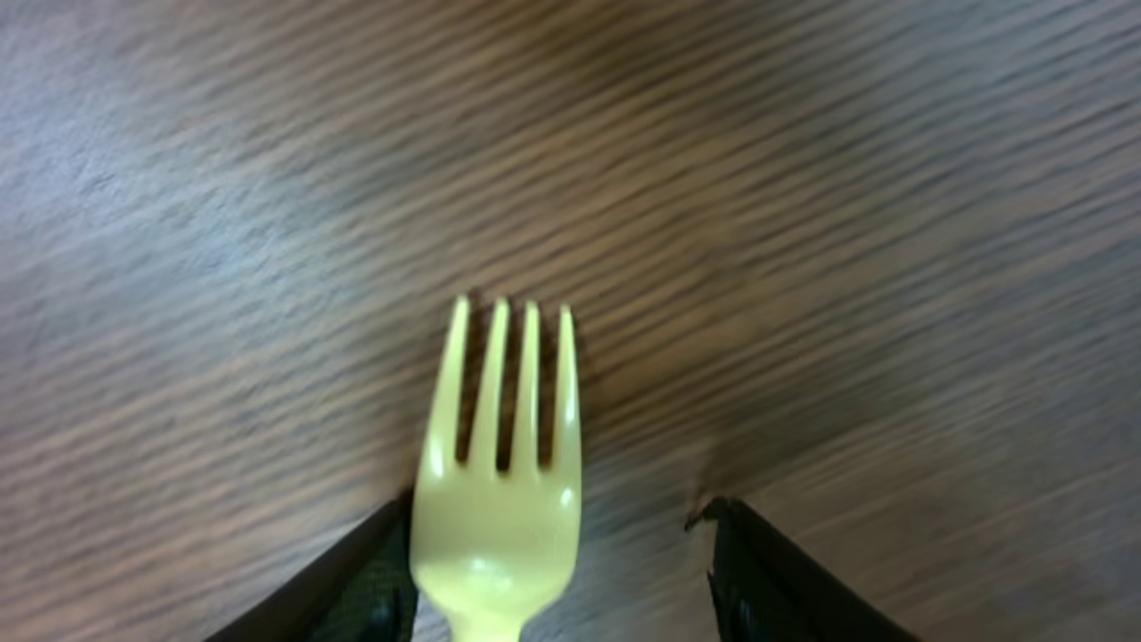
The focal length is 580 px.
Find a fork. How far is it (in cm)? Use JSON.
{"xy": [496, 518], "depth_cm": 9.3}
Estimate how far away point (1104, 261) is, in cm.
9.6
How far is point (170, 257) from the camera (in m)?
0.082
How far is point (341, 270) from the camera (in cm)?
8.5
